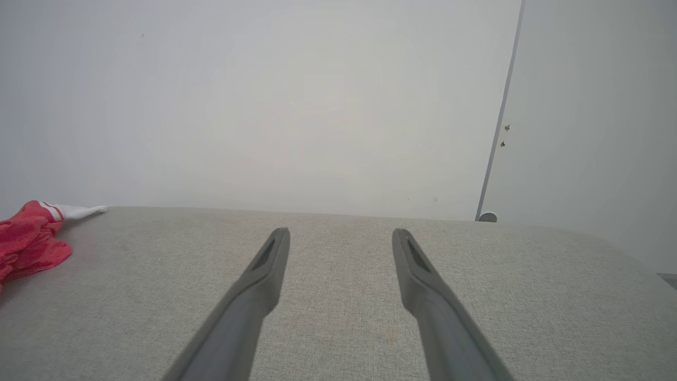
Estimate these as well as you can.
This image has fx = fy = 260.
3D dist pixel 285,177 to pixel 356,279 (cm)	40
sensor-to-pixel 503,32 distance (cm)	47
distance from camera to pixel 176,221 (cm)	46
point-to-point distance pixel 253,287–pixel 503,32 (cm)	59
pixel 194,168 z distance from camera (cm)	67
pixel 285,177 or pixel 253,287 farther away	pixel 285,177
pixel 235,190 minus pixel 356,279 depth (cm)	38
